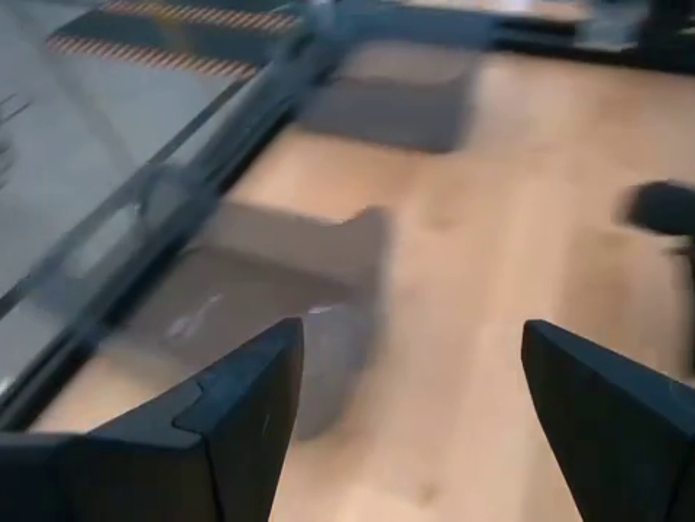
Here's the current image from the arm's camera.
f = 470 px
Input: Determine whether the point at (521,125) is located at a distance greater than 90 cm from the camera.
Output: No.
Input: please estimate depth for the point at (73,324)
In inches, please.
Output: Around 12.8 in.
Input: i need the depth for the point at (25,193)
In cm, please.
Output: Around 183.1 cm.
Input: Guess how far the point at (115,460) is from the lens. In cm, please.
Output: Around 4.3 cm.
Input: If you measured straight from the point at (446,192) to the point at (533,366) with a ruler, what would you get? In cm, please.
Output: Around 33.8 cm.
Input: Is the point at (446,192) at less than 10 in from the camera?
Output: No.
